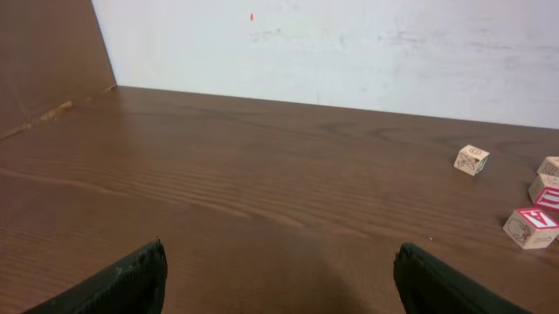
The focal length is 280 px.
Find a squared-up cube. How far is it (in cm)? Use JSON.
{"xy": [530, 227], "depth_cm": 28.4}
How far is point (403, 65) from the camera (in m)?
0.528
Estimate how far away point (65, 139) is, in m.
0.467
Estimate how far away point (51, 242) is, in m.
0.290
